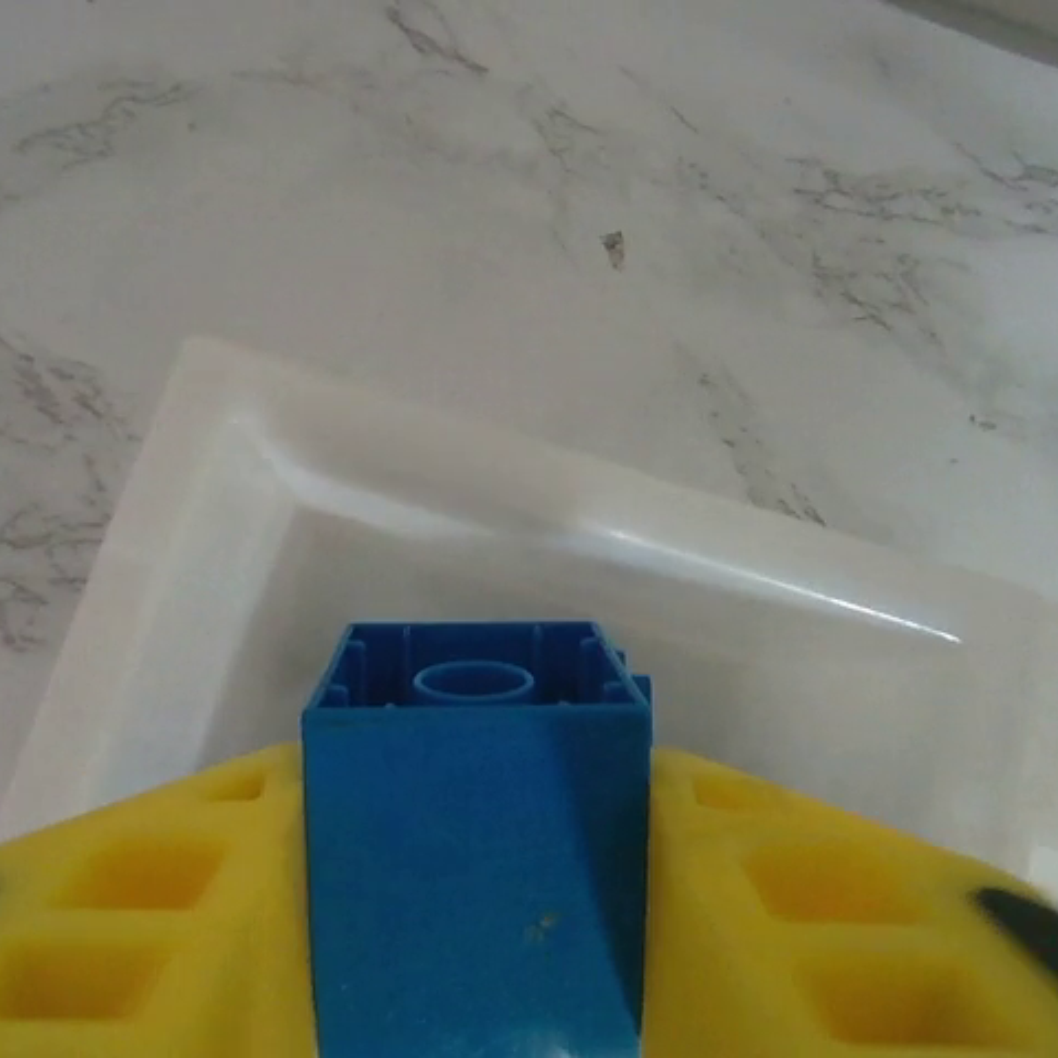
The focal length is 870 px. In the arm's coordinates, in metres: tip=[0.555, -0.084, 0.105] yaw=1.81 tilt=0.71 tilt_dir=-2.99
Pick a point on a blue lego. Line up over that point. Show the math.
Blue lego: pixel (477, 750)
Spot straight below the gripper: (479, 794)
Gap right in the image ~ -0.002 m
Gap up in the image ~ 0.006 m
Image right, in the arm's axes = (cos(yaw), sin(yaw)) = (cos(1.81), sin(1.81)) = (-0.237, 0.972)
Image up, in the arm's axes = (-sin(yaw), cos(yaw)) = (-0.972, -0.237)
Move = gap right * image right + gap up * image up = -0.002 * (-0.237, 0.972) + 0.006 * (-0.972, -0.237) = (-0.005, -0.003) m
New position = tip + move = (0.555, -0.084) + (-0.005, -0.003) = (0.550, -0.087) m
Length of the move = sqrt((-0.005)**2 + (-0.003)**2) = 0.006 m
Lined up before the move (within 0.02 m)? 0.006 < 0.02, so yes
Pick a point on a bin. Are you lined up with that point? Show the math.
Bin: pixel (210, 474)
Spot straight below the gripper: (479, 794)
Gap right in the image ~ -0.035 m
Gap up in the image ~ 0.038 m
Image right, in the arm's axes = (cos(yaw), sin(yaw)) = (cos(1.81), sin(1.81)) = (-0.237, 0.972)
Image up, in the arm's axes = (-sin(yaw), cos(yaw)) = (-0.972, -0.237)
Move = gap right * image right + gap up * image up = -0.035 * (-0.237, 0.972) + 0.038 * (-0.972, -0.237) = (-0.029, -0.043) m
New position = tip + move = (0.555, -0.084) + (-0.029, -0.043) = (0.526, -0.127) m
Length of the move = sqrt((-0.029)**2 + (-0.043)**2) = 0.052 m
Lined up (within 0.02 m)? 0.052 >= 0.02, so no
